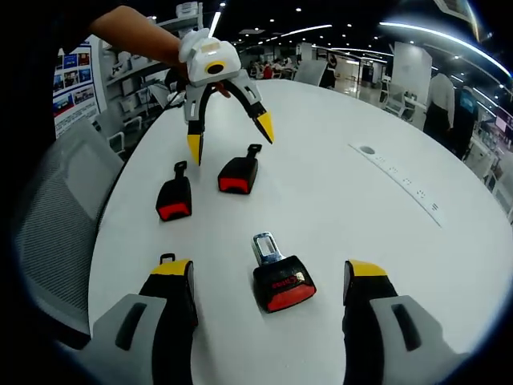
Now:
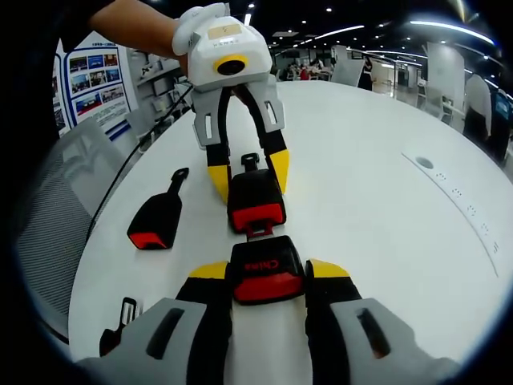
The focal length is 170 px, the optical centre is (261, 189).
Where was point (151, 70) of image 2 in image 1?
[121, 69]
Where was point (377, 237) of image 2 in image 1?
[328, 194]
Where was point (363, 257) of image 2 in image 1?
[320, 204]
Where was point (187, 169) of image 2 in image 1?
[185, 162]
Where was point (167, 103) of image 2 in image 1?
[134, 103]
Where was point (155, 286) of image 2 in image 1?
[185, 242]
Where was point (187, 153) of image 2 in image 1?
[178, 149]
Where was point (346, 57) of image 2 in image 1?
[311, 54]
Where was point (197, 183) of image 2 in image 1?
[197, 170]
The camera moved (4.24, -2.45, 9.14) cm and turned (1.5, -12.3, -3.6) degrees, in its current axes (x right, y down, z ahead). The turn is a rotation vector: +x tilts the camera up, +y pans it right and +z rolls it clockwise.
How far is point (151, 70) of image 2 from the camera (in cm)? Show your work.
Match in image 1: (121, 69)
Lens distortion: too large to triangulate
Depth ≈ 152.8 cm
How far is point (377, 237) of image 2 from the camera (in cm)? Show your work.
Match in image 1: (328, 194)
Lens distortion: too large to triangulate
Depth ≈ 13.0 cm
